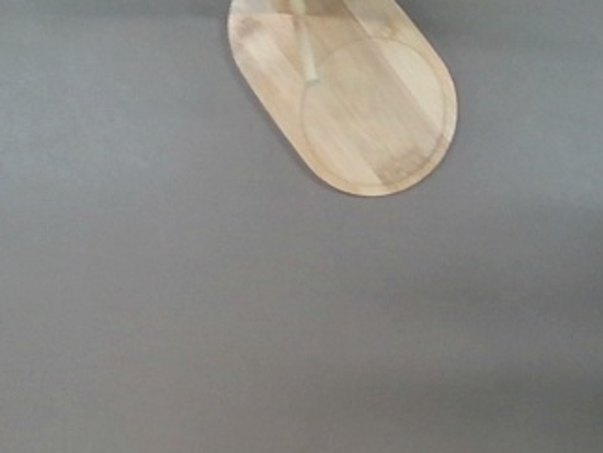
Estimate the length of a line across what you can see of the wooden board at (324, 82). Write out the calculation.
Real span: about 13.5 cm
Opposite edges: (273, 120), (409, 21)
Apparent span = sqrt((409 - 273)^2 + (120 - 21)^2) = 168 px
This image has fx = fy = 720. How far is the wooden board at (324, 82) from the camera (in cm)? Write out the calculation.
Distance = focal length * real span / apparent span = 720 * 13.5 / 168 = 57.9 cm
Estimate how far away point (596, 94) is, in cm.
60.1
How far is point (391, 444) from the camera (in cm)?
64.9
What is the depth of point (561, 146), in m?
0.608
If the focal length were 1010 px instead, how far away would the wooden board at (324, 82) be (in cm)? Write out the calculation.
Distance = focal length * real span / apparent span = 1010 * 13.5 / 168 = 81.2 cm
